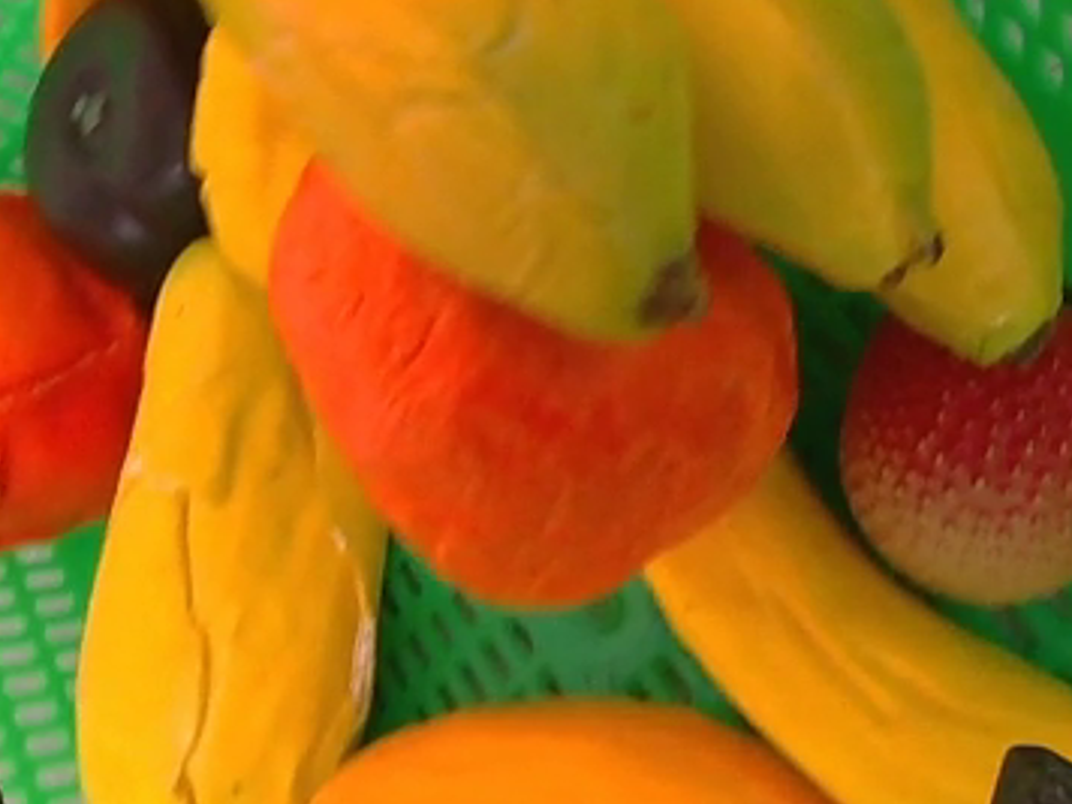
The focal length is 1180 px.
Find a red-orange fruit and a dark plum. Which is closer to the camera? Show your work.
Red-orange fruit: pixel (522, 423), depth ≈ 11.2 cm
Dark plum: pixel (115, 130), depth ≈ 21.0 cm
Depths: 11.2 < 21.0
Answer: red-orange fruit
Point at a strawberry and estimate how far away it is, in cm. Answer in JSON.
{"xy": [1004, 456], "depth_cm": 13.4}
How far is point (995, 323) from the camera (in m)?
0.127
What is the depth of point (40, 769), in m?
0.229
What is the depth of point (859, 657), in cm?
14.0
